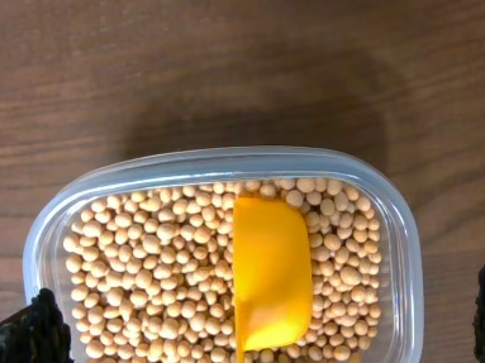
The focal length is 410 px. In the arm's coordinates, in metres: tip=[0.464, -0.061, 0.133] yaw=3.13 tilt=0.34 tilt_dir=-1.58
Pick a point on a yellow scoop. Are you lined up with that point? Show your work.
Yellow scoop: at (271, 247)
Going straight down, the gripper lands at: (258, 247)
Offset right in the image ≈ 0.005 m
Offset up in the image ≈ 0.000 m
Image right, in the arm's axes = (cos(yaw), sin(yaw)) = (cos(3.13), sin(3.13)) = (-1.000, 0.012)
Image up, in the arm's axes = (-sin(yaw), cos(yaw)) = (-0.012, -1.000)
Move = offset right · image right + offset up · image up = 0.005 · (-1.000, 0.012) + 0.000 · (-0.012, -1.000) = (-0.005, 0.000) m
New position = tip + move = (0.464, -0.061) + (-0.005, 0.000) = (0.459, -0.061) m
Distance to move = √((-0.005)² + 0.000²) = 0.005 m
Lined up (within 0.02 m)? 0.005 < 0.02, so yes
